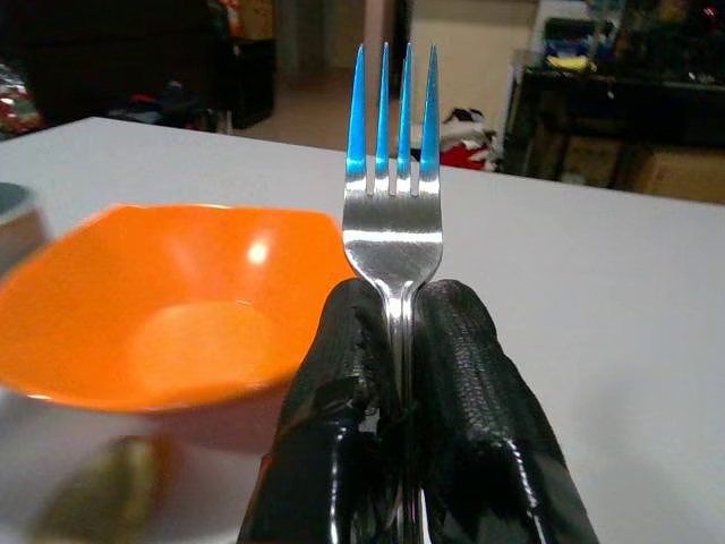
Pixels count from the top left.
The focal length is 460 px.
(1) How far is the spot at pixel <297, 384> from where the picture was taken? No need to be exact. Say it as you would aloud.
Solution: Sixty-five millimetres
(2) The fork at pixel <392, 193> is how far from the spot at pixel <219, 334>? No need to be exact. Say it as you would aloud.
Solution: Two hundred fourteen millimetres
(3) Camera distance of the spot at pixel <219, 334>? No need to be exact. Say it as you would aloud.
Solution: Two hundred ninety-eight millimetres
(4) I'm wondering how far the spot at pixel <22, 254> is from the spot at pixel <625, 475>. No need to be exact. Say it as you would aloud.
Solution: Three hundred fifty-two millimetres
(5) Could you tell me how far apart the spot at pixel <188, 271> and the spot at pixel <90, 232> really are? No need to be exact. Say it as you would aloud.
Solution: Sixty-five millimetres
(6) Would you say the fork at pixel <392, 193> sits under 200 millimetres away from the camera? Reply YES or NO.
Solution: YES
